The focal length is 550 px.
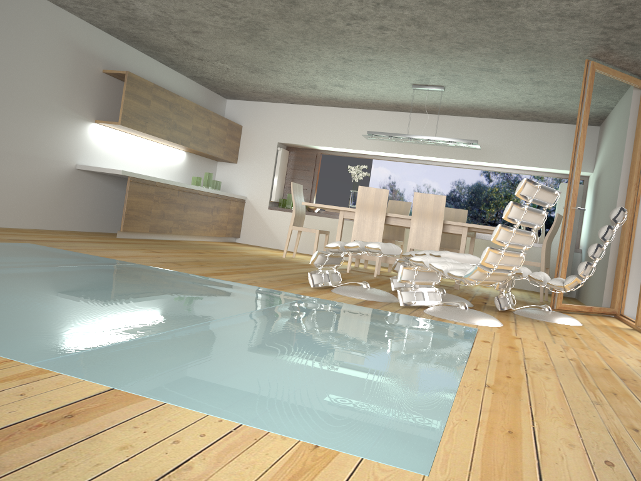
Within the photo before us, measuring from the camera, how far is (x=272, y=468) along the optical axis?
1.12 meters

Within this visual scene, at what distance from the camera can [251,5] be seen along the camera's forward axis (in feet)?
17.1

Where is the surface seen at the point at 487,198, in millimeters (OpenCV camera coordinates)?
(2611, -401, 8685)

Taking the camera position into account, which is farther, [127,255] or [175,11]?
[175,11]

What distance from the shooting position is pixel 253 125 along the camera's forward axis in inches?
376

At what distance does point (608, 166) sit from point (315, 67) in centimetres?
355

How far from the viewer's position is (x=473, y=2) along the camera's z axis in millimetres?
4468

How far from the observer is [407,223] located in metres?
6.54

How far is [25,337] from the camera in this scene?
180 centimetres

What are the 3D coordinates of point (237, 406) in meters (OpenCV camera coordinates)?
(-0.22, 0.48, 1.45)

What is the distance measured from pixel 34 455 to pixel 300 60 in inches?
245

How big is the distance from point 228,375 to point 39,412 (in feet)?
1.94

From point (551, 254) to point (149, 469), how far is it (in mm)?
7388

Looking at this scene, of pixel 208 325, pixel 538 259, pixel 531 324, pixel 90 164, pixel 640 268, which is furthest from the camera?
pixel 538 259

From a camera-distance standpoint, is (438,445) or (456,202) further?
(456,202)

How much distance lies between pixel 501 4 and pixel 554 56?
128 centimetres

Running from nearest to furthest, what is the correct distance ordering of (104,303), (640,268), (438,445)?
1. (438,445)
2. (104,303)
3. (640,268)

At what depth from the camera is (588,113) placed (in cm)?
527

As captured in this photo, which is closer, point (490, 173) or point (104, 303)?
point (104, 303)

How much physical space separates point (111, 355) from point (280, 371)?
0.54m

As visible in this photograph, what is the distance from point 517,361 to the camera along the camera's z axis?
8.51ft

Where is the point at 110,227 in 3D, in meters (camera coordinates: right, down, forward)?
(-2.77, 0.04, 7.33)

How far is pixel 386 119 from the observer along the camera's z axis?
8.81m
